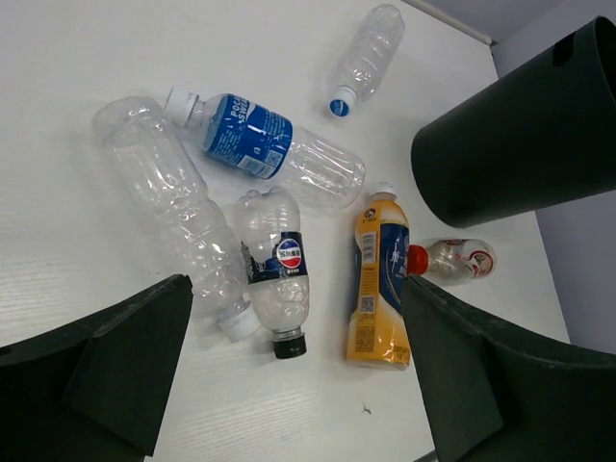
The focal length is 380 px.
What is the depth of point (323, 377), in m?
0.386
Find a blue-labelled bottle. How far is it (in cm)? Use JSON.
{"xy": [238, 132], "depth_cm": 33.1}
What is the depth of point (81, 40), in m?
0.327
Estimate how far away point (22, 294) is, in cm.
26.4
